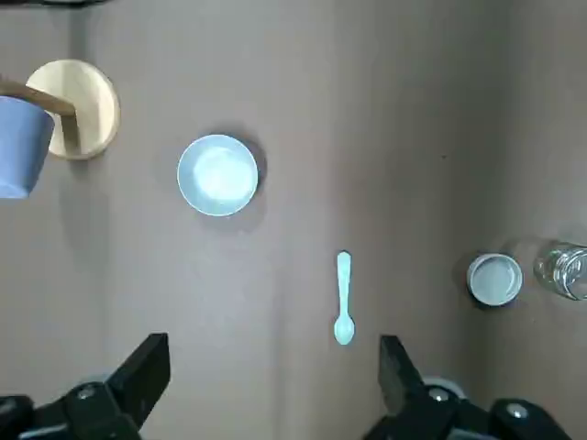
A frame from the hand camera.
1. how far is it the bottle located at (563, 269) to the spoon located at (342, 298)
13.2 inches.
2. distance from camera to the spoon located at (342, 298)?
23.4 inches.
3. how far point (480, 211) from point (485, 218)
0.6 inches.
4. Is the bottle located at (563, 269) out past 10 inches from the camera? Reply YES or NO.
YES.
